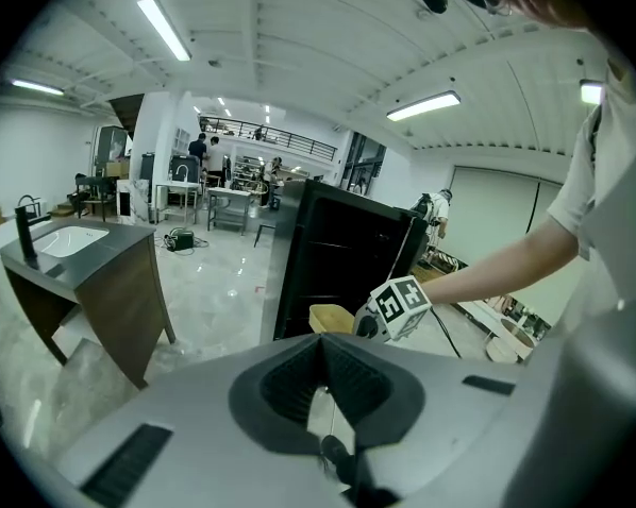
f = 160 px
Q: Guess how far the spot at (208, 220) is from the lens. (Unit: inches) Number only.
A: 102.9
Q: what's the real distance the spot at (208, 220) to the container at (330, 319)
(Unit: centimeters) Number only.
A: 308.4
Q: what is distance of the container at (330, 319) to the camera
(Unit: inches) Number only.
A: 18.0
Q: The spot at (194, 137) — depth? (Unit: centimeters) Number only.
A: 319.2
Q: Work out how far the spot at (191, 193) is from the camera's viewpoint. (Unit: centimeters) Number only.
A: 256.3
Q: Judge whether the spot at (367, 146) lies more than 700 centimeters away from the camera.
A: no
